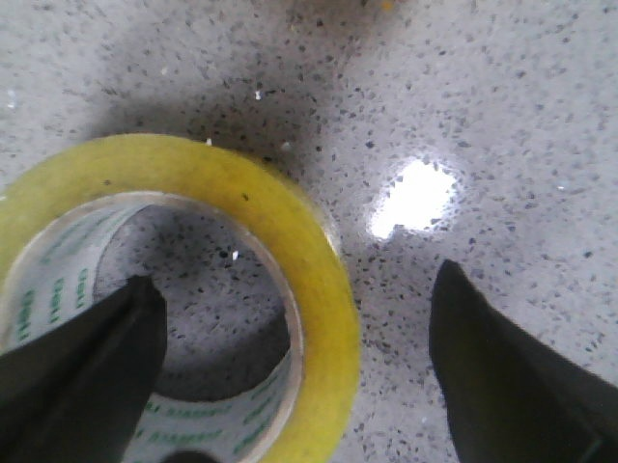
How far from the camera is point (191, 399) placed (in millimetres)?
175

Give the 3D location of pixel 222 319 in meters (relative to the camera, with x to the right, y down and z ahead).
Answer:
(-0.032, 0.040, 0.173)

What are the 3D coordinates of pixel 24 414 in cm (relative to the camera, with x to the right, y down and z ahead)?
(-3.8, 2.8, 6.4)

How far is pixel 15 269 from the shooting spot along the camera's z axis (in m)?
0.126

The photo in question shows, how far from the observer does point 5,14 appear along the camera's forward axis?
17.0 centimetres

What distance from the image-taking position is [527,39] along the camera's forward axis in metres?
0.162

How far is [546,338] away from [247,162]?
123mm

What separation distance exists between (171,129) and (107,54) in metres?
0.034

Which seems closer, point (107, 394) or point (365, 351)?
point (107, 394)

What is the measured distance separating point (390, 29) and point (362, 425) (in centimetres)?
14.1

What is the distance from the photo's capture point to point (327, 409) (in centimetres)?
12.4

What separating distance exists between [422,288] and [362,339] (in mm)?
28

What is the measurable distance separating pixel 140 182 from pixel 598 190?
0.487 feet

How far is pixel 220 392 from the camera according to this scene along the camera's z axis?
17.4cm

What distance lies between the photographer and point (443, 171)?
166mm

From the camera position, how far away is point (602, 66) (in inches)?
6.36

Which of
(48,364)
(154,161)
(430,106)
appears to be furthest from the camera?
(430,106)

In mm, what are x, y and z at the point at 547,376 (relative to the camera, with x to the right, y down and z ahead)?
(36, 26, 73)

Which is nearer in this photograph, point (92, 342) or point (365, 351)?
point (92, 342)

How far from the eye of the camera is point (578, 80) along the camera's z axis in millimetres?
162

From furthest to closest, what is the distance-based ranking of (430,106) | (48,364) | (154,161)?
(430,106) → (154,161) → (48,364)

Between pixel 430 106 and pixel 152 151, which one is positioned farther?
pixel 430 106
